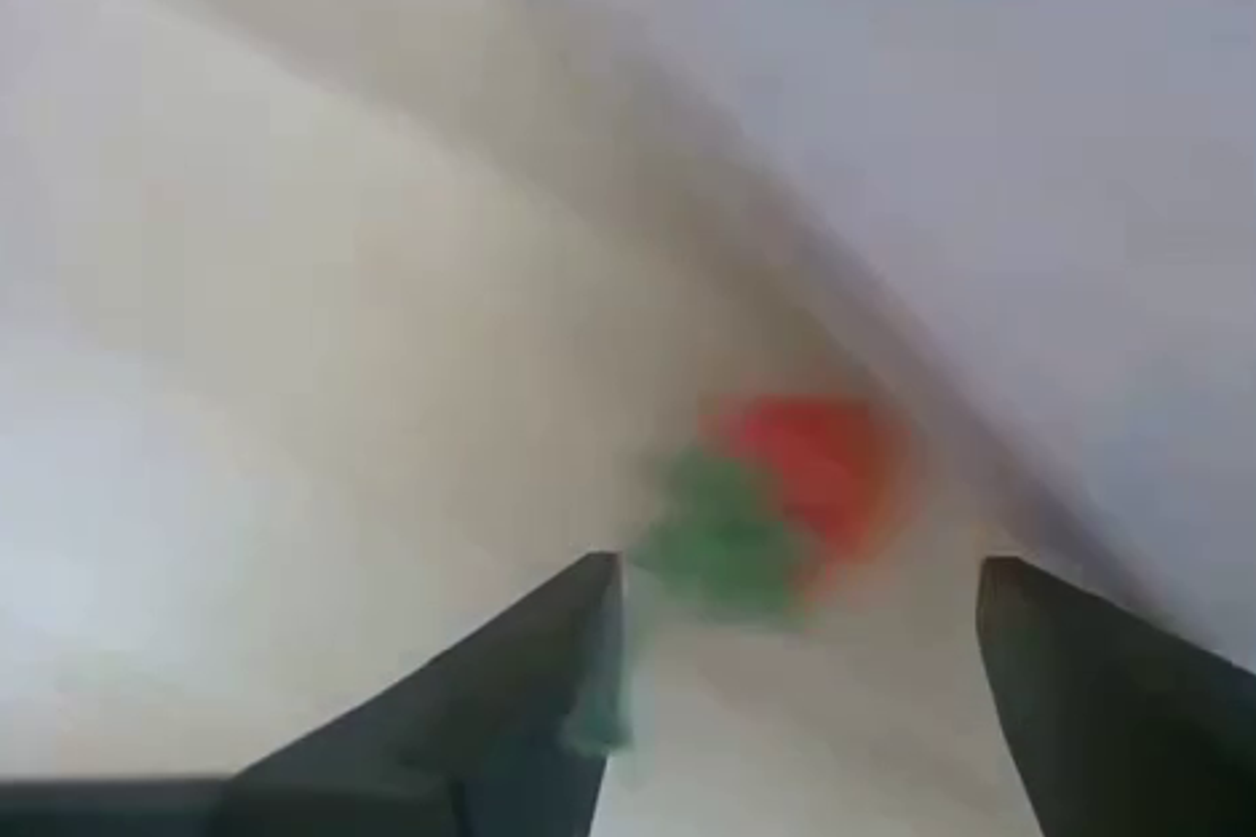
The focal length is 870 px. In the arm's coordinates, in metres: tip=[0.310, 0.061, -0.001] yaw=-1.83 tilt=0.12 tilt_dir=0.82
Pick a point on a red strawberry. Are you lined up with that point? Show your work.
Red strawberry: pixel (805, 488)
Where the gripper would land: (825, 569)
Error right in the picture ≈ -0.003 m
Error up in the picture ≈ 0.012 m
Picture right, in the arm's axes = (cos(yaw), sin(yaw)) = (cos(-1.83), sin(-1.83)) = (-0.256, -0.967)
Picture up, in the arm's axes = (-sin(yaw), cos(yaw)) = (0.967, -0.256)
Move = error right · picture right + error up · picture up = -0.003 · (-0.256, -0.967) + 0.012 · (0.967, -0.256) = (0.012, 0.000) m
Target = tip + move = (0.310, 0.061) + (0.012, 0.000) = (0.322, 0.061) m
Length of the move = √(0.012² + 0.000²) = 0.012 m
Lined up (within 0.02 m)? 0.012 < 0.02, so yes
